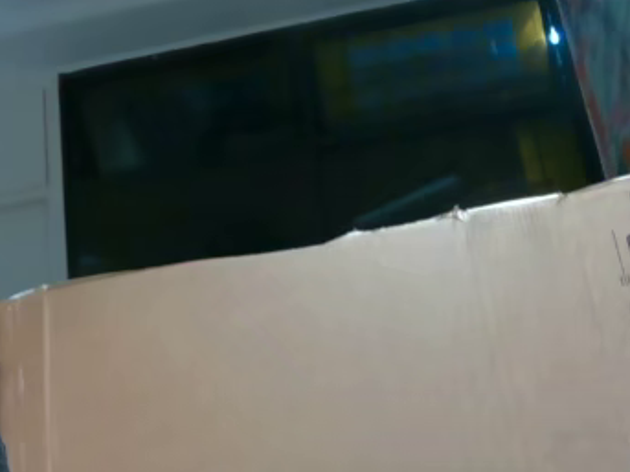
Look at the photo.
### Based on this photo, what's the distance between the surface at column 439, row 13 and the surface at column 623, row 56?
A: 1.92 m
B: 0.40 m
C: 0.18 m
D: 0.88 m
D: 0.88 m

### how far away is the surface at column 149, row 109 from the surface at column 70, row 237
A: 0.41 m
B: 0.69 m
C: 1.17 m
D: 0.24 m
B: 0.69 m

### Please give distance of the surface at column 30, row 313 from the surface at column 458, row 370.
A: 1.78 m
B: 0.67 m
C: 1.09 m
B: 0.67 m

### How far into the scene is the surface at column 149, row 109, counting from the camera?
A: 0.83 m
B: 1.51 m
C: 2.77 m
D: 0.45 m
C: 2.77 m

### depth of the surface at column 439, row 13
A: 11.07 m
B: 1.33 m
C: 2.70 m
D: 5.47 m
C: 2.70 m

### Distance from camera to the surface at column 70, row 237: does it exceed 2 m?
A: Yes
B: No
A: Yes

